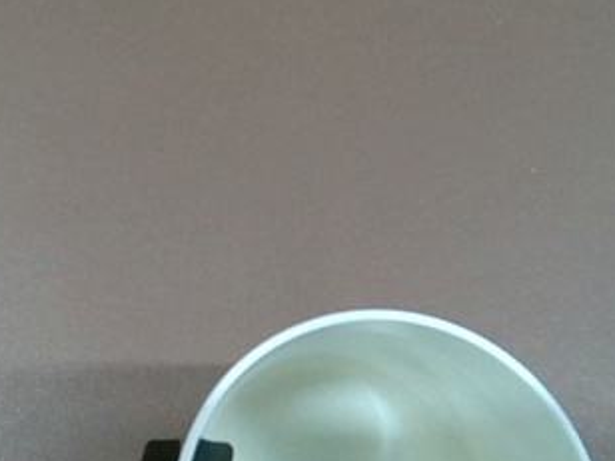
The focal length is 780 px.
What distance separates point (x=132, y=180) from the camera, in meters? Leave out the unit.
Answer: 0.229
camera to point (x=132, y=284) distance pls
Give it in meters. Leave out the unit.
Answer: 0.222
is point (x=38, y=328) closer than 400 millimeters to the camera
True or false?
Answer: True.
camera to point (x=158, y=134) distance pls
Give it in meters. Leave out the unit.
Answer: 0.234
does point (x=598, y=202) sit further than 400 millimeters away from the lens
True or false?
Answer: False.
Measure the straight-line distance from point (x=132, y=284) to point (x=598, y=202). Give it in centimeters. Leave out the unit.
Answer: 14.9
